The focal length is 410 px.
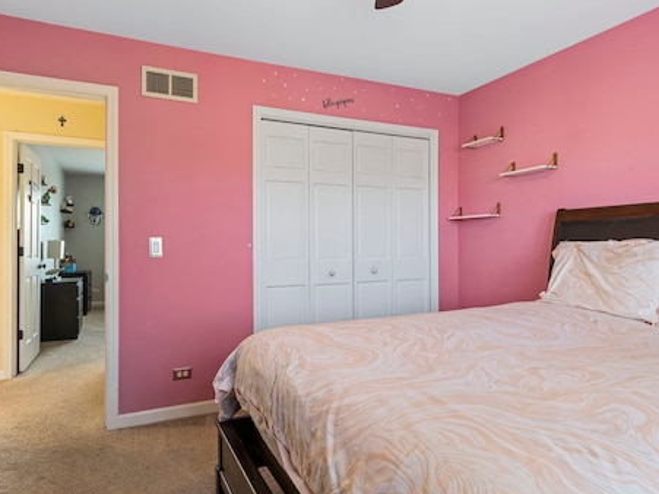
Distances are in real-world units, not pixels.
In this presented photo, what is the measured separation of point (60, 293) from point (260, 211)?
11.0 ft

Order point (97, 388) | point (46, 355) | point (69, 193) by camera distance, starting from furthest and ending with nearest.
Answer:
point (69, 193) > point (46, 355) > point (97, 388)

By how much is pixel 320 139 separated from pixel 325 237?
781 millimetres

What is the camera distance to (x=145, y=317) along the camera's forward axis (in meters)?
2.68

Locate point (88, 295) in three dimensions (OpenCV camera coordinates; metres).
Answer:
(-4.03, 0.82, 6.64)

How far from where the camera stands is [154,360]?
270 cm

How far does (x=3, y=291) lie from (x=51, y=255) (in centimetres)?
249

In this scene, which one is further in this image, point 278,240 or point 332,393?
point 278,240

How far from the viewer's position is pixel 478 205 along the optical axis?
12.0 feet

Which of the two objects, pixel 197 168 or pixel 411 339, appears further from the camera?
pixel 197 168

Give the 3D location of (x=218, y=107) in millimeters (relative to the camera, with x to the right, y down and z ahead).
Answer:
(-797, -988, 2926)

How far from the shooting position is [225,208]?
295cm

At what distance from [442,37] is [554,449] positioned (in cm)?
268

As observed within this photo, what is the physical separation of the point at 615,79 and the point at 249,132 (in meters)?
2.40

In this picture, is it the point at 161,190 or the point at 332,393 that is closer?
the point at 332,393

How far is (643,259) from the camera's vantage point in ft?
7.25

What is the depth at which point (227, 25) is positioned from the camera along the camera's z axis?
8.42 ft

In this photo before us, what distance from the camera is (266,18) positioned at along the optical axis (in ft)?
8.19

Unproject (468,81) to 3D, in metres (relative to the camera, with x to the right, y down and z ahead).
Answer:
(1.14, -1.37, 3.52)

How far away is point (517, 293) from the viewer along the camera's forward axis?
3288 mm

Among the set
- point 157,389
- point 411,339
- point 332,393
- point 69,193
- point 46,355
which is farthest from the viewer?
point 69,193

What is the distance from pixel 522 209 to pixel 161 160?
2694mm

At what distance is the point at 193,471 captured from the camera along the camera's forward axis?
2113 millimetres
